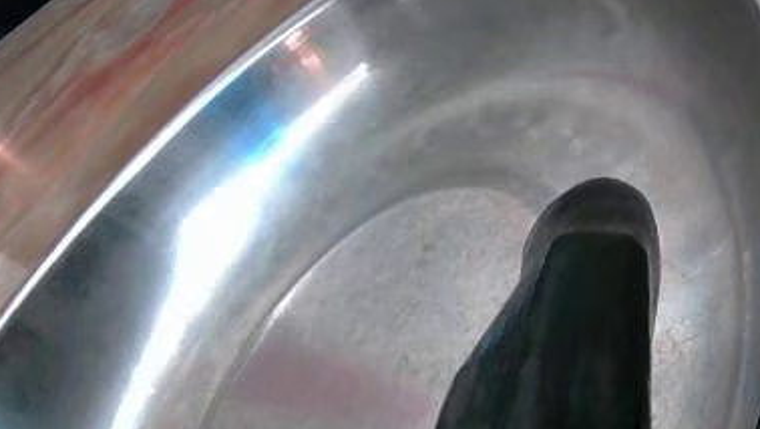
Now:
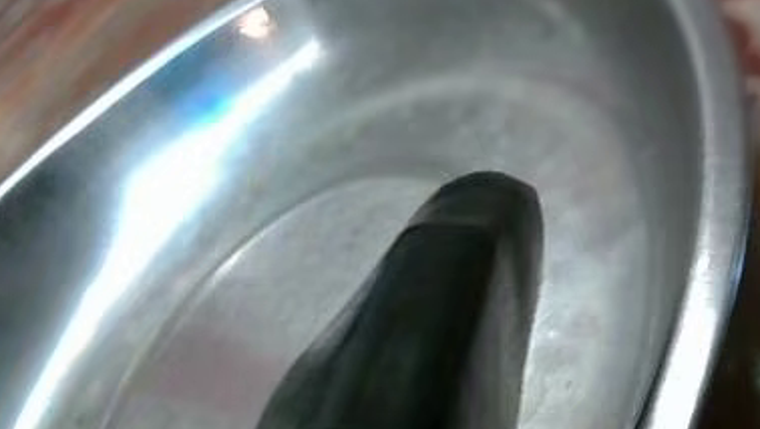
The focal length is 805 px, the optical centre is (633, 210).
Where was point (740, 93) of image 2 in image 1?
moved
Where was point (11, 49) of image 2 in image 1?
[55, 115]
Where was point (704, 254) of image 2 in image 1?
moved
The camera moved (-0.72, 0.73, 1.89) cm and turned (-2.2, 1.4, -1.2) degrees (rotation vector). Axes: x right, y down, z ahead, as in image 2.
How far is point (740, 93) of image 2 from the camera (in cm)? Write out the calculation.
Same point in image 1: it moved, so can't triangulate
Depth ≈ 11.1 cm
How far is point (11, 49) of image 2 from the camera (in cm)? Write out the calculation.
Same point in image 1: (55, 115)
Lens distortion: too large to triangulate
Depth ≈ 41.5 cm
